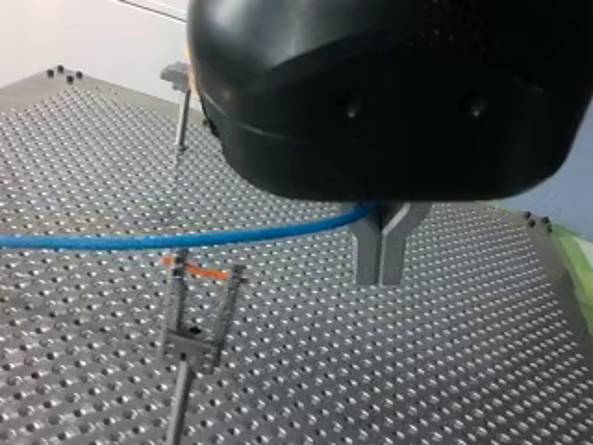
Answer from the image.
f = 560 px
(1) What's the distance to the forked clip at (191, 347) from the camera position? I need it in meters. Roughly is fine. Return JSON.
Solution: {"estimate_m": 0.29}
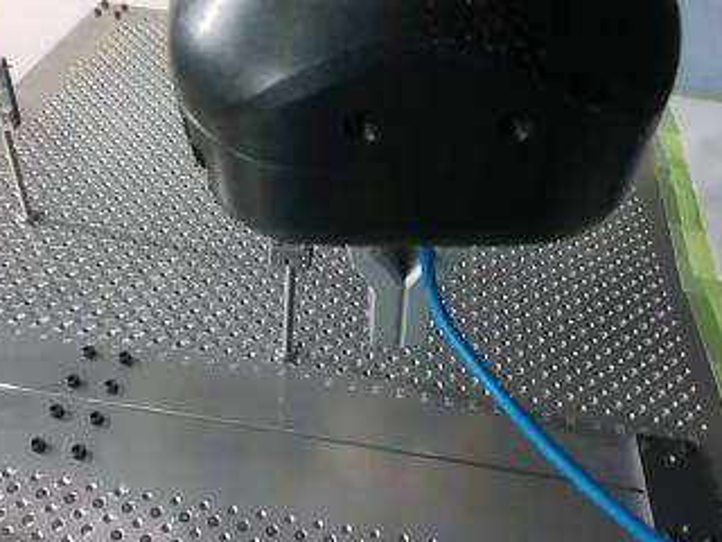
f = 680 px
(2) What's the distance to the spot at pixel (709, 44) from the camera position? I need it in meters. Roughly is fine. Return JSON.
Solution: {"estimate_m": 1.15}
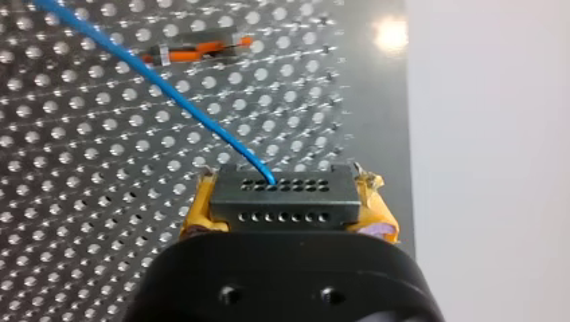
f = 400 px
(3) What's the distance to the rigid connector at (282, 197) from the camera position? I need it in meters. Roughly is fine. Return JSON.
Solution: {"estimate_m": 0.12}
